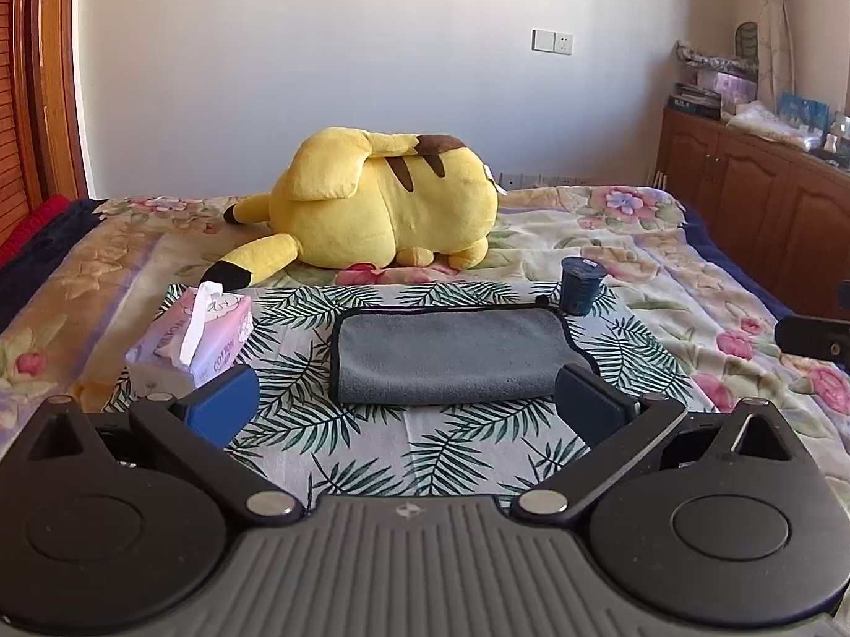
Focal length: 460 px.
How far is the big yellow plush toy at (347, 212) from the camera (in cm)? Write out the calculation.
Real span ≈ 20.8 cm
Endpoints: (340, 128), (352, 264)
Span in the image = √((352 - 340)² + (264 - 128)²) = 137 px
Distance = focal length · real span / span in the image = 460 · 20.8 / 137 = 69.8 cm
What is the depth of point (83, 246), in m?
0.631
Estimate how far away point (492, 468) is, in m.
0.357
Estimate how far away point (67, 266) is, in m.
0.570
